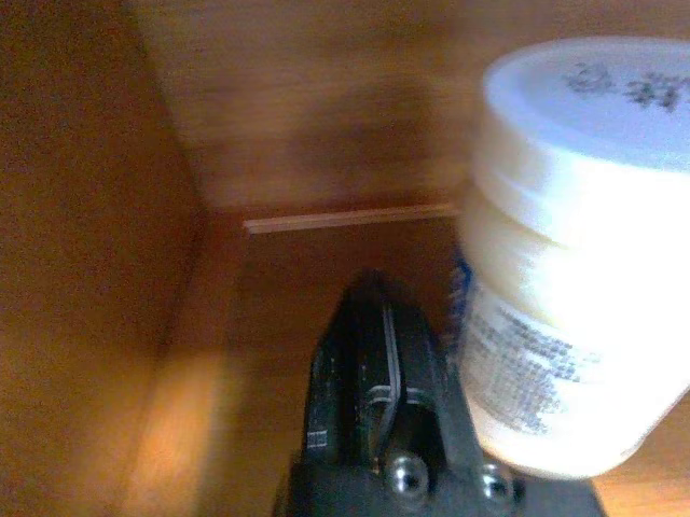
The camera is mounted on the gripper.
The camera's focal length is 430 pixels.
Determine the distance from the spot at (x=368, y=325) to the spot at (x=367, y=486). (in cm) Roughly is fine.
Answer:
3 cm
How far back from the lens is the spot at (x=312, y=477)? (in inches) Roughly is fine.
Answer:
2 in
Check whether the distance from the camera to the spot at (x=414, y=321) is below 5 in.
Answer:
Yes
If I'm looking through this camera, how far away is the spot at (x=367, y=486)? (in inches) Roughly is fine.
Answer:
2 in
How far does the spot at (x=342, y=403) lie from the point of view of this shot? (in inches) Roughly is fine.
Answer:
3 in
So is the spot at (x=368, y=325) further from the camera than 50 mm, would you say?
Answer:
Yes
